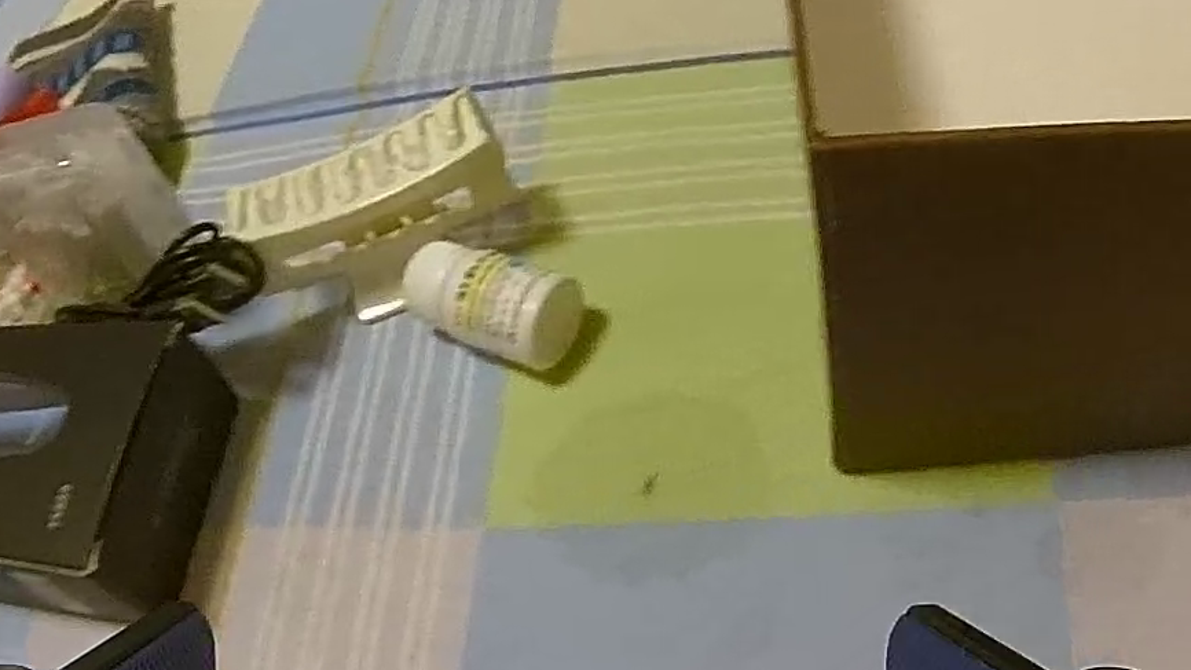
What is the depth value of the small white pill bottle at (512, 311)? About 0.274 meters.
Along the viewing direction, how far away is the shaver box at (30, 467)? About 0.261 meters.
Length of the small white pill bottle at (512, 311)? About 0.053 meters.
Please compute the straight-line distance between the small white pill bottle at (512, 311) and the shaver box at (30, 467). About 0.142 meters.
